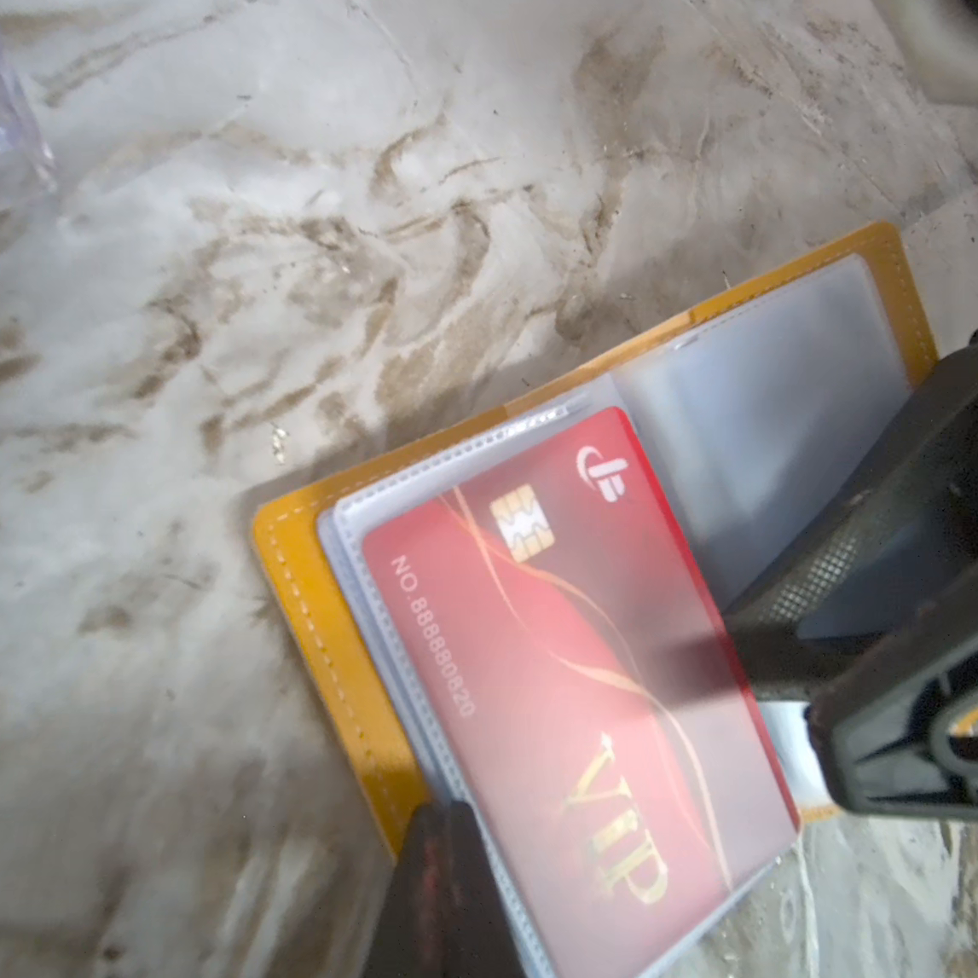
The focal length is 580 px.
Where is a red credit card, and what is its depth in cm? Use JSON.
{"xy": [539, 579], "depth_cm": 9.7}
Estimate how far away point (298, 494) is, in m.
0.099
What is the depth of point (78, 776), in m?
0.083
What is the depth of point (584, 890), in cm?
9.4
